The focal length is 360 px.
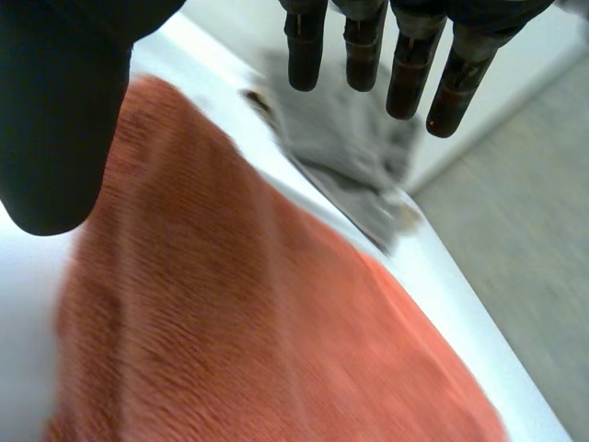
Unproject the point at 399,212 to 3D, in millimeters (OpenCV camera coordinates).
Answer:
(137, -7, 459)

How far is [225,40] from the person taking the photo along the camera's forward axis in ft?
1.883

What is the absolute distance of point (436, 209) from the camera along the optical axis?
0.807 meters

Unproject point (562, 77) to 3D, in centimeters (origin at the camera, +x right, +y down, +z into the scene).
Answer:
(53.5, -27.6, 70.7)

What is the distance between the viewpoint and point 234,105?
16.68 inches

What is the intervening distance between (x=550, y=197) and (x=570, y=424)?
35.7 cm

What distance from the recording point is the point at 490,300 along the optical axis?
0.637 metres

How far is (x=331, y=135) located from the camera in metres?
0.421

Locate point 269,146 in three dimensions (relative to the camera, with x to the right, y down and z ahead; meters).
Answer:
(-0.025, -0.080, 0.410)

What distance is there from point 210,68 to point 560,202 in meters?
0.609

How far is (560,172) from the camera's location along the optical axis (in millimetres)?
638

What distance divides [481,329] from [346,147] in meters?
0.342

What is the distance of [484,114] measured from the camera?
2.451 feet

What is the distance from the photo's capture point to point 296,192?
0.376 m

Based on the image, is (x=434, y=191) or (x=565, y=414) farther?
(x=434, y=191)

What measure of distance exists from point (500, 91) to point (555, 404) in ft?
1.841

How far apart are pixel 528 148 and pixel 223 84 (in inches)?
23.77

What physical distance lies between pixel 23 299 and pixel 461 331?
18.02 inches

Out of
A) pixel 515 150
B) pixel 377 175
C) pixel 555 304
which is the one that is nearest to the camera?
pixel 377 175

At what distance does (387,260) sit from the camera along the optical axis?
1.400 ft

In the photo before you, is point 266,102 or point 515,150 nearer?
point 266,102

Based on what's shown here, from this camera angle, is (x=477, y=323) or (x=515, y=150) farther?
(x=515, y=150)

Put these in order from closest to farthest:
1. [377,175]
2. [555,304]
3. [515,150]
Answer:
[377,175]
[555,304]
[515,150]
